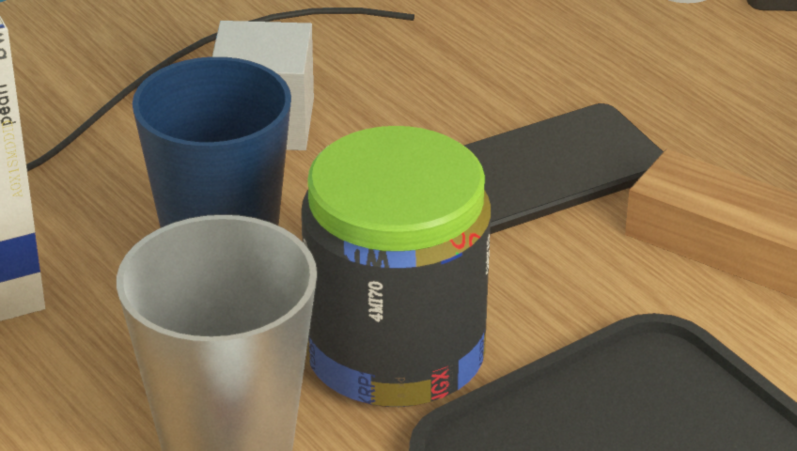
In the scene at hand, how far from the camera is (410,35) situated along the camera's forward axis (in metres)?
1.233

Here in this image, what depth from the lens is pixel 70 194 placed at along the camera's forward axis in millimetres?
1103

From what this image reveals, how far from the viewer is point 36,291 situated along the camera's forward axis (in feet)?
3.334

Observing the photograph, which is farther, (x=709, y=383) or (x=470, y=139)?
(x=470, y=139)

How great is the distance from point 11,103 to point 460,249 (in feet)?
0.729

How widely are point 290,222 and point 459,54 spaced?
0.191 meters

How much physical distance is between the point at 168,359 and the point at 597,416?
8.56 inches

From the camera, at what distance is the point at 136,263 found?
901 mm

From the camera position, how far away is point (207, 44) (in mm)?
1224

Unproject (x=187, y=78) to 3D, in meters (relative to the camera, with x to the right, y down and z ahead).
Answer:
(-0.107, -0.074, 1.022)

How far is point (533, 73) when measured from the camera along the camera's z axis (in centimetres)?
120.0

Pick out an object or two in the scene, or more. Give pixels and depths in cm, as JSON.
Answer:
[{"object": "cup", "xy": [214, 115], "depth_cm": 103.6}]

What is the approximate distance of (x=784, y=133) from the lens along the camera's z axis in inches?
45.33

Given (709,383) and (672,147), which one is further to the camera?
(672,147)

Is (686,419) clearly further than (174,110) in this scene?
No

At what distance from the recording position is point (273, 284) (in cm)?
92.7

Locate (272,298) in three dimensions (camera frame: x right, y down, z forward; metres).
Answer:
(-0.058, 0.034, 0.931)

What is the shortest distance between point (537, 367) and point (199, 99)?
0.221 m
